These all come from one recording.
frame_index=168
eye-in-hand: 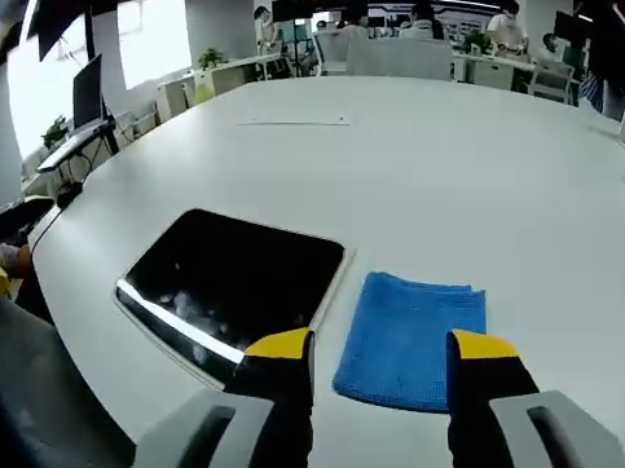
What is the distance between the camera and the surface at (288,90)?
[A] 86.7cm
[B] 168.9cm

[A] 86.7cm

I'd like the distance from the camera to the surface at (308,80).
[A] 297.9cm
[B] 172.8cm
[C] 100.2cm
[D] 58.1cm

[C] 100.2cm

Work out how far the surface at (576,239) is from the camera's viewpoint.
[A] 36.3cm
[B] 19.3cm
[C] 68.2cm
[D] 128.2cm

[B] 19.3cm

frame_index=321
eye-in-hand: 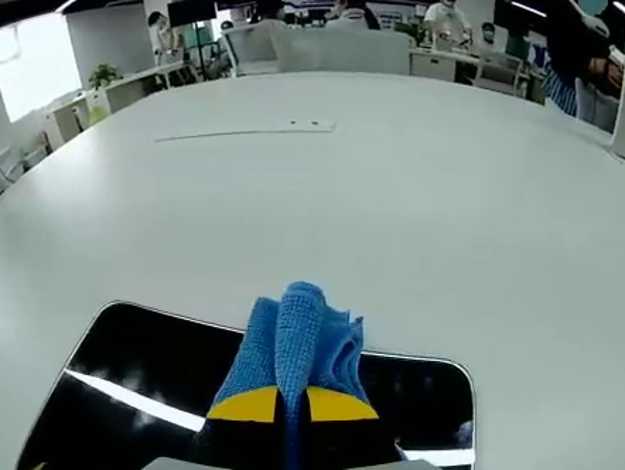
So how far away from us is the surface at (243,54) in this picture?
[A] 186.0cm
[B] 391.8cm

[A] 186.0cm

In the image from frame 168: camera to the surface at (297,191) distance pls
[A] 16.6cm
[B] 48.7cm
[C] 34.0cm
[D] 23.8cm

[C] 34.0cm

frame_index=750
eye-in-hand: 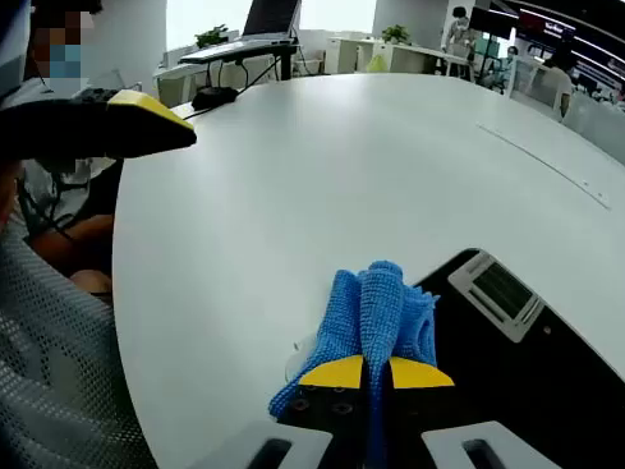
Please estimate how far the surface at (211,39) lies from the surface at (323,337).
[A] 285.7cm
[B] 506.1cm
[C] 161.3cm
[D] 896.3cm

[A] 285.7cm

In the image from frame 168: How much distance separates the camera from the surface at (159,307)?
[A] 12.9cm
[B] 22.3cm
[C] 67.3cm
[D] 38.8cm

[B] 22.3cm

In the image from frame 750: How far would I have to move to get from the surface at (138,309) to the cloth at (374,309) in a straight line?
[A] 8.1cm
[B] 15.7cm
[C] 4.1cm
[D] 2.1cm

[B] 15.7cm

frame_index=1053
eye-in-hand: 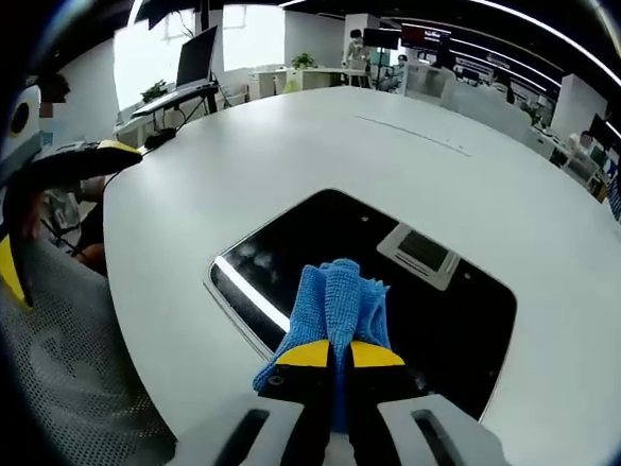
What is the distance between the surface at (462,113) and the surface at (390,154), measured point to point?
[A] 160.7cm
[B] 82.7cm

[B] 82.7cm

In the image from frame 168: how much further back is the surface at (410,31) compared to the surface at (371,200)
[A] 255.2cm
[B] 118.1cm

[B] 118.1cm

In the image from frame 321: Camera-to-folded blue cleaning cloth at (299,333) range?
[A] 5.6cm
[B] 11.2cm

[B] 11.2cm

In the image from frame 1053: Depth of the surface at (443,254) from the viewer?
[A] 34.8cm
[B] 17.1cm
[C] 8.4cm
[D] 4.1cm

[B] 17.1cm

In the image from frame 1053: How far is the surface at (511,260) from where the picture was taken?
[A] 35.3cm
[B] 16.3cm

[B] 16.3cm

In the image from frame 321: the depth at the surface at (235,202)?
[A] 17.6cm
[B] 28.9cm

[B] 28.9cm

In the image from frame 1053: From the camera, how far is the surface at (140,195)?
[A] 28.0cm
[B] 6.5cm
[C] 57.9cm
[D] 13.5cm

[A] 28.0cm

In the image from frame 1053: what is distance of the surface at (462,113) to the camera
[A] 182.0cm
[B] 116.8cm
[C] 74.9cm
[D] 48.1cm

[C] 74.9cm

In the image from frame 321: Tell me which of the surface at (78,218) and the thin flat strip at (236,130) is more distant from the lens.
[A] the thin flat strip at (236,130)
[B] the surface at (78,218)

[A] the thin flat strip at (236,130)

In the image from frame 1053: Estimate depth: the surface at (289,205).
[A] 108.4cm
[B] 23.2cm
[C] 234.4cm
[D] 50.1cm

[B] 23.2cm

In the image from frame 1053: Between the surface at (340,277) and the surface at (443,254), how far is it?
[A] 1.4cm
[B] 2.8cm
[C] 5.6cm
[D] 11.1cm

[D] 11.1cm

